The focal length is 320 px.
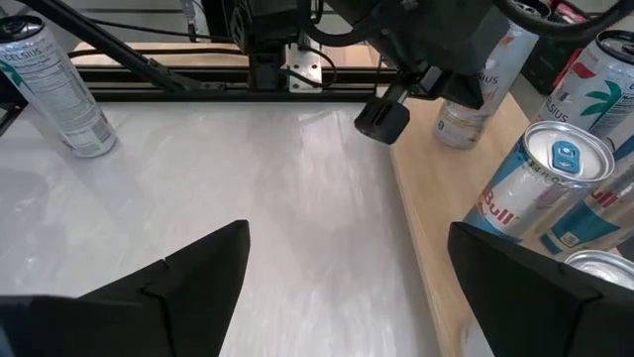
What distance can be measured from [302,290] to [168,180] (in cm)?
21.6

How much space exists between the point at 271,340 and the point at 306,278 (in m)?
0.066

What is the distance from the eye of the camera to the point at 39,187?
14.94 inches

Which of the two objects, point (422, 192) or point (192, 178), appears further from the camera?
point (192, 178)

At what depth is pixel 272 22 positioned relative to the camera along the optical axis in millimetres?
404

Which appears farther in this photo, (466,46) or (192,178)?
(192,178)

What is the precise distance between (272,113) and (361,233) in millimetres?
232

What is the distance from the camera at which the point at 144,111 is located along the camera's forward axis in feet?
1.541

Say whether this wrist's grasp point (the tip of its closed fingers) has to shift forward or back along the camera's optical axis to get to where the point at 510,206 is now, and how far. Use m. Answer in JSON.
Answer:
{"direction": "forward", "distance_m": 0.114}

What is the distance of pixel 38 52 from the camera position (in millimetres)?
307

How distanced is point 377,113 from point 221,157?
23.1 cm

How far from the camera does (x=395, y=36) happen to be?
0.806 feet

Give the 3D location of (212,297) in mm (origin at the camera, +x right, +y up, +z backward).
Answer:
(-27, -29, -78)

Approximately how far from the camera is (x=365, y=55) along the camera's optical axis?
0.588 meters

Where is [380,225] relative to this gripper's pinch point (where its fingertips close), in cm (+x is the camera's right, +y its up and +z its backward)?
(5.9, -3.5, -26.2)

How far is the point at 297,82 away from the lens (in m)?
0.494

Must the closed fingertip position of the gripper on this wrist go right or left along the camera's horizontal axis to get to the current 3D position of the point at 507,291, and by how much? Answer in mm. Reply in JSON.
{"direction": "right", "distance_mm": 35}

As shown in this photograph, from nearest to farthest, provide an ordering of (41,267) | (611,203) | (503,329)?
(503,329), (611,203), (41,267)

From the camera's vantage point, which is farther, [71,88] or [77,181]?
[77,181]

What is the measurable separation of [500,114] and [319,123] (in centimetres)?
25.4

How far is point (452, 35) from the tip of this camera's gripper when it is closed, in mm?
183

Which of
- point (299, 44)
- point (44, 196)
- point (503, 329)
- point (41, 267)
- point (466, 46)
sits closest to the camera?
point (503, 329)

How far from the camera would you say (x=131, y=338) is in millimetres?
50

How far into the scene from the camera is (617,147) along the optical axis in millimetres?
249

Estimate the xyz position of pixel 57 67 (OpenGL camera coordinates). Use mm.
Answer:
(-272, 115, -326)

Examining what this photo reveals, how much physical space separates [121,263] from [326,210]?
0.225m

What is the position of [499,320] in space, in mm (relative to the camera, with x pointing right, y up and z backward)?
(46, -36, -81)
